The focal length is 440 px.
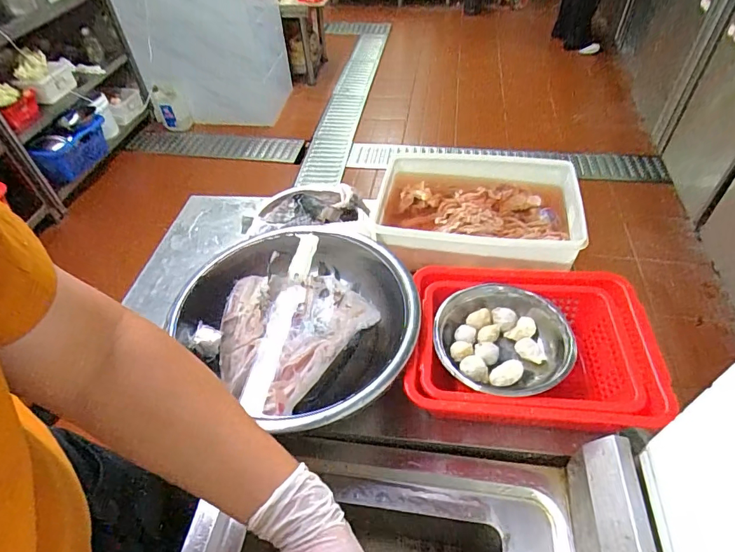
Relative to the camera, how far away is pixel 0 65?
199.0 cm

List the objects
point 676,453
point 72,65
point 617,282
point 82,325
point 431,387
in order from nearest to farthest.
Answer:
point 82,325 < point 676,453 < point 431,387 < point 617,282 < point 72,65

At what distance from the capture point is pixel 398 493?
562mm

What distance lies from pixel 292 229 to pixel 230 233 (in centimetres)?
22.3

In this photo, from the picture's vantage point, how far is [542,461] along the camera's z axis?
22.38 inches

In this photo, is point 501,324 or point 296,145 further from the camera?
point 296,145

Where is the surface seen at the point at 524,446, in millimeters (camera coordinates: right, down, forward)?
(205, 222, 571)

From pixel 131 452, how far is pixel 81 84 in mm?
2649

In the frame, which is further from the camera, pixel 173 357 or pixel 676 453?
pixel 676 453

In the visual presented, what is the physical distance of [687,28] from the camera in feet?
6.23

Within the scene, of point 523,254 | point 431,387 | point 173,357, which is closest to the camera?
point 173,357

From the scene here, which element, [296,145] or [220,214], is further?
[296,145]

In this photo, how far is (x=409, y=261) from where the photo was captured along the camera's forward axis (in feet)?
2.57

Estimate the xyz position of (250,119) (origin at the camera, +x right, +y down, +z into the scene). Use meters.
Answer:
(-0.724, -0.967, 2.704)

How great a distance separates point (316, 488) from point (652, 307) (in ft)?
6.49

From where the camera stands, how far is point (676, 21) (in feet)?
6.30

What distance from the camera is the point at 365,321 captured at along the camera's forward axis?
0.60 m

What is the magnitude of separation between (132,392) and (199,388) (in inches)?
1.97

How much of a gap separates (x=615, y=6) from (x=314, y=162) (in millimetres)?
1779

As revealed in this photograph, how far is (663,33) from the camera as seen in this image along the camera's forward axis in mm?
2043

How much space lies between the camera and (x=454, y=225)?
77.6 cm

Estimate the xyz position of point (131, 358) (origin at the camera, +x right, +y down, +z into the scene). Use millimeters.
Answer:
(-188, 66, 350)

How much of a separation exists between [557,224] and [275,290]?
1.614ft
